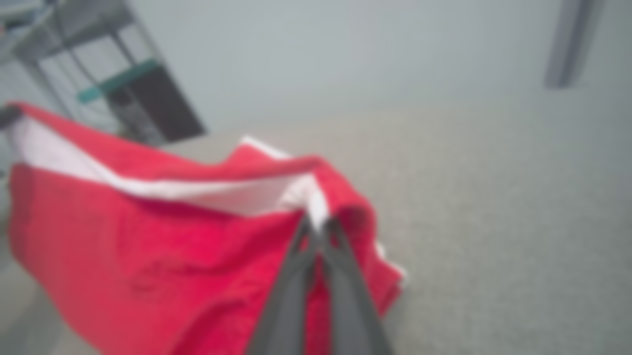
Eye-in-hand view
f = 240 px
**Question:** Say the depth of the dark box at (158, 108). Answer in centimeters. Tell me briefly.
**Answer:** Approximately 112.5 centimeters.

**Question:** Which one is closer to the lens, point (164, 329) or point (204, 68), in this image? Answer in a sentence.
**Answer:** Pretty sure it's point (164, 329).

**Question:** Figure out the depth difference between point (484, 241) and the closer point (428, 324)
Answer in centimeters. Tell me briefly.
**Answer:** Roughly 2.3 centimeters farther from the camera.

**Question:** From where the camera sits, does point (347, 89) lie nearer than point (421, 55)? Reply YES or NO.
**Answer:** NO.

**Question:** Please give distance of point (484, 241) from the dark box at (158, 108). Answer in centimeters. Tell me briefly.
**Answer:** Approximately 134.0 centimeters.

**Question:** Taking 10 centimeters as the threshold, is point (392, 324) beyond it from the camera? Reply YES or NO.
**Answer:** YES.

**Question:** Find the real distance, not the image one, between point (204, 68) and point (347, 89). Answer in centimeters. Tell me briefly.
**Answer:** Estimated: 40.6 centimeters.

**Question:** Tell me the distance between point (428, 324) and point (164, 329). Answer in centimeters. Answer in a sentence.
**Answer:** That's roughly 15.7 centimeters.

